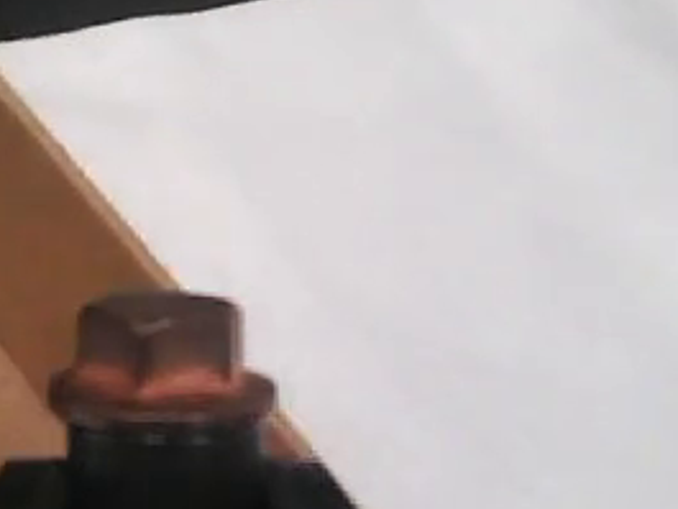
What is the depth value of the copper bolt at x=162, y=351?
4.2 inches
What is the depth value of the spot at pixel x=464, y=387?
12.8 inches
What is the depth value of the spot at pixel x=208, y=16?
14.6 inches
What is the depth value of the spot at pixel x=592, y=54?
18.3 inches
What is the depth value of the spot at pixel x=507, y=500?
12.1 inches
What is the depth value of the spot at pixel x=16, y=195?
9.5 inches
